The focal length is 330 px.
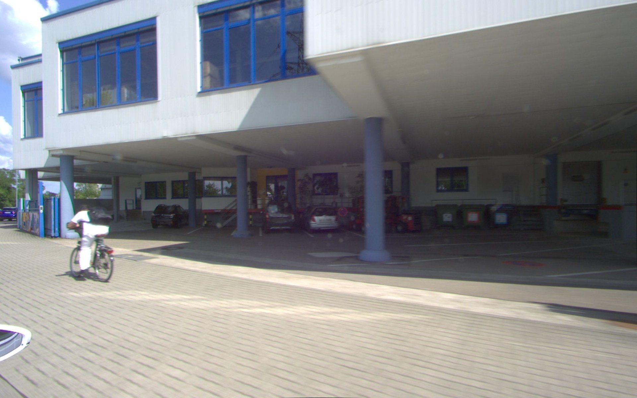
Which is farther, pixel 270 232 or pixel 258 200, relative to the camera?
pixel 258 200

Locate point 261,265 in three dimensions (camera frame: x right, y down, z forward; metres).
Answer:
(-1.51, 1.54, 8.59)

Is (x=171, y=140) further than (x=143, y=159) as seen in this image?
No

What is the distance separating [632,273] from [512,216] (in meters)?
11.2

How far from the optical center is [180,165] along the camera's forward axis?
75.4ft

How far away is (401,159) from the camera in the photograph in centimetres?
1901

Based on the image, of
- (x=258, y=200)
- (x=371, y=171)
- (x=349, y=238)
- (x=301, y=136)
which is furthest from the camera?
(x=258, y=200)

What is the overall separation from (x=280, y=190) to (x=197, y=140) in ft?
55.4

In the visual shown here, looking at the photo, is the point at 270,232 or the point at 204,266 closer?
the point at 204,266

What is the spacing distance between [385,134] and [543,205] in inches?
535

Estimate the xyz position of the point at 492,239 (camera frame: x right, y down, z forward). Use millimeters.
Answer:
(8032, 1519, 15108)

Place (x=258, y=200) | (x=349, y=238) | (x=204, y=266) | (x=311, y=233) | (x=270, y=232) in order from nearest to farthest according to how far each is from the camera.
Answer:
1. (x=204, y=266)
2. (x=349, y=238)
3. (x=311, y=233)
4. (x=270, y=232)
5. (x=258, y=200)

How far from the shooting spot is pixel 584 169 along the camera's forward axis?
1963 centimetres

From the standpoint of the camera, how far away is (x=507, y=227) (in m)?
18.4

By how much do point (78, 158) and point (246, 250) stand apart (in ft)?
40.8

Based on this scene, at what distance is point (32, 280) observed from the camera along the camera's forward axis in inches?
275

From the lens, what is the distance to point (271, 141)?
14861 millimetres

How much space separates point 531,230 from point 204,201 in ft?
72.1

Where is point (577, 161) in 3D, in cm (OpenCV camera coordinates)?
(1525, -247, 1921)

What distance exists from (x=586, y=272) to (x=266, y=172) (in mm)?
21580

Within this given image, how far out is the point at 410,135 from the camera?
13737mm

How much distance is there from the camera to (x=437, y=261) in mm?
9598

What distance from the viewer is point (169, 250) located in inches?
471
